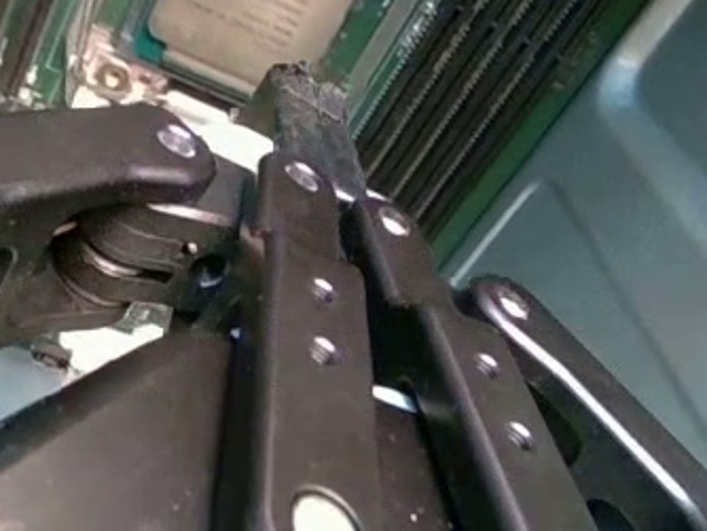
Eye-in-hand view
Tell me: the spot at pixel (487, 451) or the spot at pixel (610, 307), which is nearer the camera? The spot at pixel (487, 451) is closer.
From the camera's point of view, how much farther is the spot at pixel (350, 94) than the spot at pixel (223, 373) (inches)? Looks like 5.6 in.
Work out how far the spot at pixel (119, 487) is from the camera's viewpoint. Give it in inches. Its depth is about 2.6 in.
